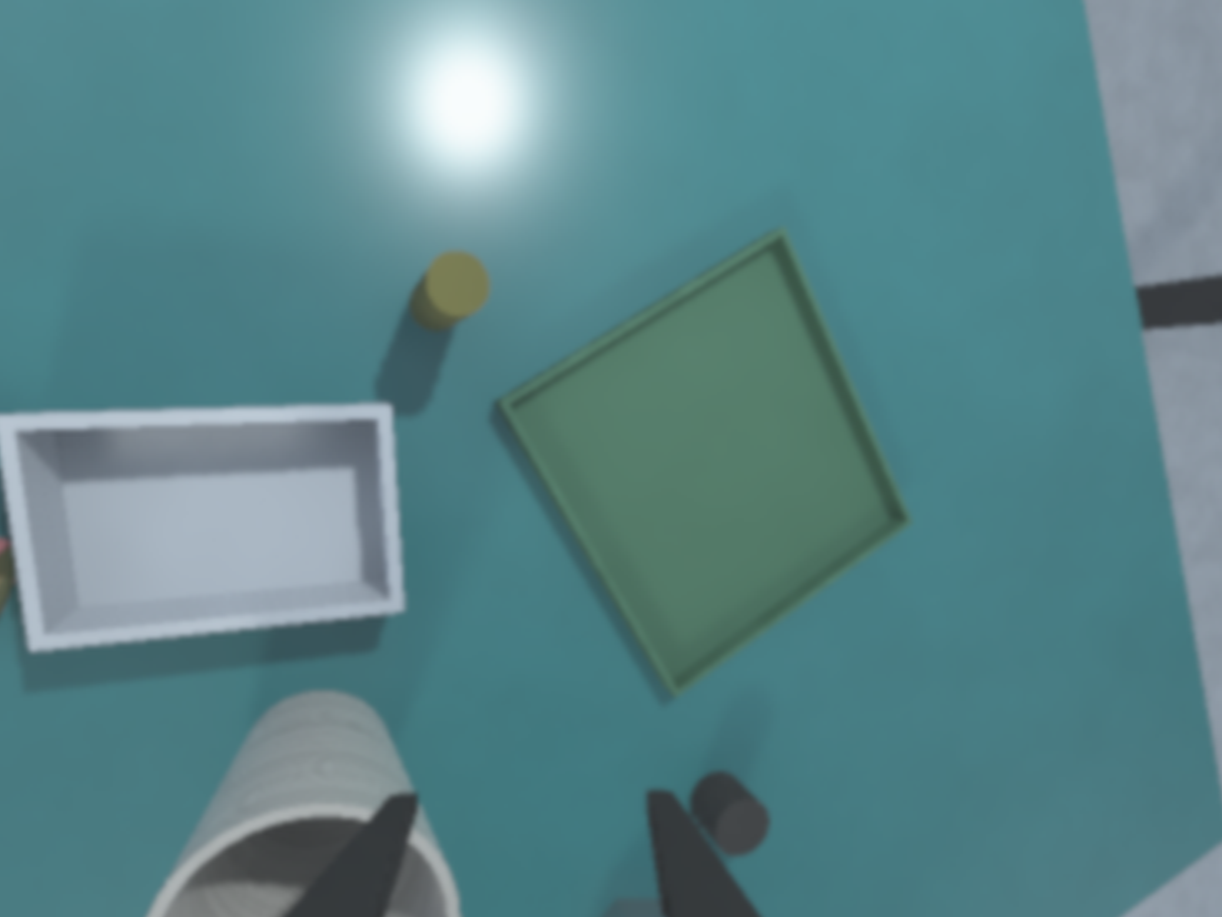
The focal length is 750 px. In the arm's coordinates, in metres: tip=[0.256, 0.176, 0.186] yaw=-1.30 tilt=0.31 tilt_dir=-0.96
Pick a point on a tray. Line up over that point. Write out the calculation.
Tray: at (200, 519)
Where the gripper would land: (450, 629)
Gap right in the picture ≈ -0.083 m
Gap up in the picture ≈ 0.047 m
Picture right, in the arm's axes = (cos(yaw), sin(yaw)) = (cos(-1.30), sin(-1.30)) = (0.267, -0.964)
Picture up, in the arm's axes = (-sin(yaw), cos(yaw)) = (0.964, 0.267)
Move = gap right × picture right + gap up × picture up = -0.083 × (0.267, -0.964) + 0.047 × (0.964, 0.267) = (0.023, 0.093) m
Target = tip + move = (0.256, 0.176) + (0.023, 0.093) = (0.279, 0.269) m
Length of the move = √(0.023² + 0.093²) = 0.096 m
Lined up before moving (within 0.02 m)? 0.096 ≥ 0.02, so no
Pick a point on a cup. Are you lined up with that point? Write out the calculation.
Cup: at (280, 862)
Where the gripper would land: (450, 629)
Gap right in the picture ≈ -0.064 m
Gap up in the picture ≈ -0.068 m
Picture right, in the arm's axes = (cos(yaw), sin(yaw)) = (cos(-1.30), sin(-1.30)) = (0.267, -0.964)
Picture up, in the arm's axes = (-sin(yaw), cos(yaw)) = (0.964, 0.267)
Move = gap right × picture right + gap up × picture up = -0.064 × (0.267, -0.964) + (-0.068) × (0.964, 0.267) = (-0.083, 0.044) m
Target = tip + move = (0.256, 0.176) + (-0.083, 0.044) = (0.173, 0.220) m
Length of the move = √((-0.083)² + 0.044²) = 0.094 m
Lined up (within 0.02 m)? 0.094 ≥ 0.02, so no
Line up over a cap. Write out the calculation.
Cap: at (728, 812)
Where the gripper would land: (450, 629)
Gap right in the picture ≈ 0.110 m
Gap up in the picture ≈ -0.083 m
Picture right, in the arm's axes = (cos(yaw), sin(yaw)) = (cos(-1.30), sin(-1.30)) = (0.267, -0.964)
Picture up, in the arm's axes = (-sin(yaw), cos(yaw)) = (0.964, 0.267)
Move = gap right × picture right + gap up × picture up = 0.110 × (0.267, -0.964) + (-0.083) × (0.964, 0.267) = (-0.051, -0.128) m
Target = tip + move = (0.256, 0.176) + (-0.051, -0.128) = (0.205, 0.048) m
Length of the move = √((-0.051)² + (-0.128)²) = 0.138 m
Lined up before moving (within 0.02 m)? 0.138 ≥ 0.02, so no
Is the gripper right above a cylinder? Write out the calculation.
Cylinder: at (449, 290)
Where the gripper would land: (450, 629)
Gap right in the picture ≈ -0.004 m
Gap up in the picture ≈ 0.119 m
Picture right, in the arm's axes = (cos(yaw), sin(yaw)) = (cos(-1.30), sin(-1.30)) = (0.267, -0.964)
Picture up, in the arm's axes = (-sin(yaw), cos(yaw)) = (0.964, 0.267)
Move = gap right × picture right + gap up × picture up = -0.004 × (0.267, -0.964) + 0.119 × (0.964, 0.267) = (0.114, 0.036) m
Target = tip + move = (0.256, 0.176) + (0.114, 0.036) = (0.370, 0.212) m
Length of the move = √(0.114² + 0.036²) = 0.120 m
Lined up (within 0.02 m)? 0.120 ≥ 0.02, so no
